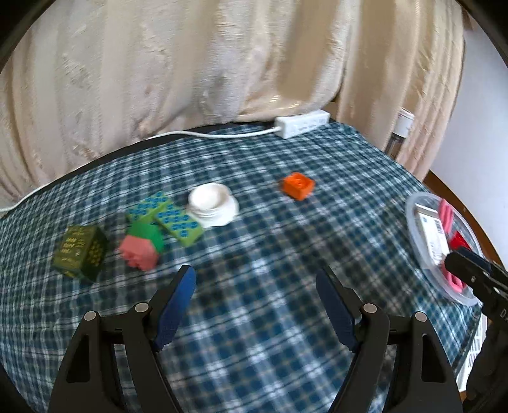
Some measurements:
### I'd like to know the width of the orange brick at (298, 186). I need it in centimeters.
About 4.6 centimeters.

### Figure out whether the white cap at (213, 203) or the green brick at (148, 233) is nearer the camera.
The green brick is the nearer one.

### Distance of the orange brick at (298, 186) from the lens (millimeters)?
Depth: 263 millimeters.

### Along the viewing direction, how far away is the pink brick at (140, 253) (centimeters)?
I'd say 16.6 centimeters.

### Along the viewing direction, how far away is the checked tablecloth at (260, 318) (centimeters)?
It's roughly 16.1 centimeters from the lens.

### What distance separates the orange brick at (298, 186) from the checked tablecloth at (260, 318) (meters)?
Just about 0.177 meters.

